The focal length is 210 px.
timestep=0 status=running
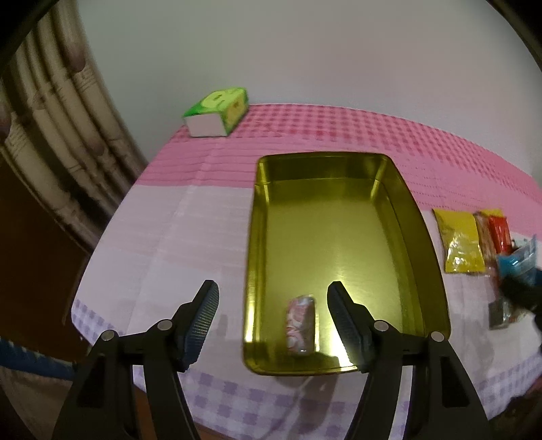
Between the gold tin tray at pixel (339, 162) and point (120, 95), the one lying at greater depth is point (120, 95).
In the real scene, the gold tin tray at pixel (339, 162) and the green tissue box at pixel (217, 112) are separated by 0.248 m, point to point.
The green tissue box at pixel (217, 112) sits 0.338 m from the camera.
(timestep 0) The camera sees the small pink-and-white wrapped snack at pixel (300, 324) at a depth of 0.154 m.
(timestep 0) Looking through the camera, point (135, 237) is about 0.268 m away.
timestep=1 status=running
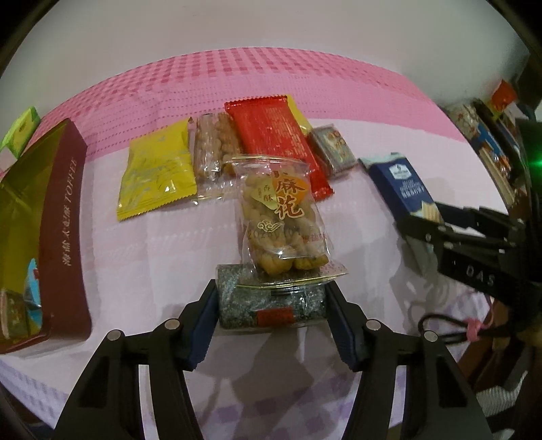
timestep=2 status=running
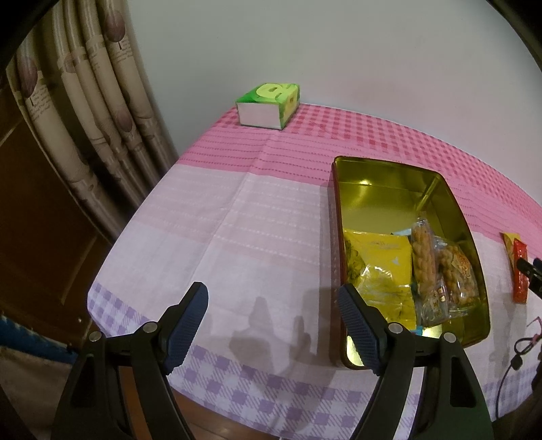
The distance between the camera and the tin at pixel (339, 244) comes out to 0.178 m.
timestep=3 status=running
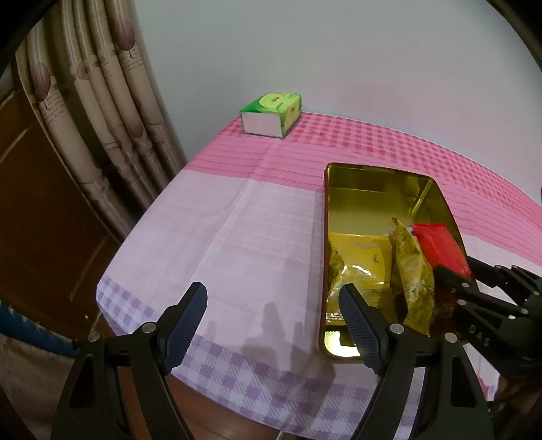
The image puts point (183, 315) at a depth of 0.078 m.
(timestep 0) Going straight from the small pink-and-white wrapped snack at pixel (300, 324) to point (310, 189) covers 0.178 m.
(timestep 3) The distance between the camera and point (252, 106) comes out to 0.388 m.
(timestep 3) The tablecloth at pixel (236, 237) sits 0.267 m from the camera.
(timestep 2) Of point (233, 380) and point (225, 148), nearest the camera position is point (233, 380).
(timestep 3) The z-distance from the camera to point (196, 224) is 0.286 m.
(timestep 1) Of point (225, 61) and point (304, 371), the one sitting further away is point (225, 61).
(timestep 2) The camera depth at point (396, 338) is 0.061 m.
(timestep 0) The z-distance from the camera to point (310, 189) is 0.273 m.
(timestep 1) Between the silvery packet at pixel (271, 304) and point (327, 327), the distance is 0.051 m.
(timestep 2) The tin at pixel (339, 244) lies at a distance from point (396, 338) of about 0.121 m.
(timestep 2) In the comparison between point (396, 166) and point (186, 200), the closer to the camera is point (396, 166).
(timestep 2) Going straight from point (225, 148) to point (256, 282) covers 0.257 m.
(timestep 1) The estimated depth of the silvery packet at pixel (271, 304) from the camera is 0.101 m.
